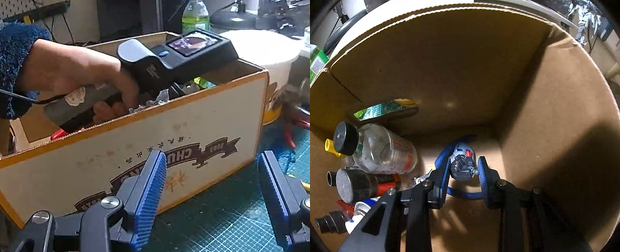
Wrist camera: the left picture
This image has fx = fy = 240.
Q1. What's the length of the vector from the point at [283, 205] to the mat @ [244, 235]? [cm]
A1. Straight line: 21.4 cm.

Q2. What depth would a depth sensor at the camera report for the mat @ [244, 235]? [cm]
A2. 25.4 cm or so.

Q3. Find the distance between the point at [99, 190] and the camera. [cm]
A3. Its depth is about 23.3 cm.

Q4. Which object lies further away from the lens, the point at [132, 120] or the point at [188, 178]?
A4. The point at [188, 178], by depth.

